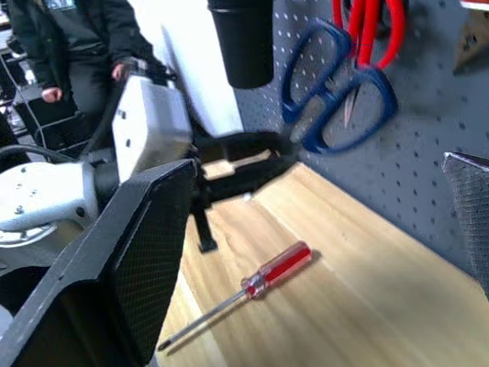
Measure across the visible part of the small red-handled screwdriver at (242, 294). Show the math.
True size ≈ 17.9 cm
Opposite edges: (161, 350), (309, 248)
Size in the image = √((309 - 161)² + (350 - 248)²) = 180 px
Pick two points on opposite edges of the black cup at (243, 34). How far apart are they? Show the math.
True size ≈ 6.5 cm
Opposite edges: (217, 34), (272, 34)
Size in the image = 272 - 217 = 55 px
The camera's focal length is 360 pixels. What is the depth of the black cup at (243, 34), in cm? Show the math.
Distance = focal length × true size / size in the image = 360 × 6.5 / 55 = 42.5 cm
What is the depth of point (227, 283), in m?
0.401
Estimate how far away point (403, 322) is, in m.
0.325
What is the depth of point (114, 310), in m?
0.061
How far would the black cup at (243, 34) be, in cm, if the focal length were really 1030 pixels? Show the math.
Distance = focal length × true size / size in the image = 1030 × 6.5 / 55 = 121.7 cm
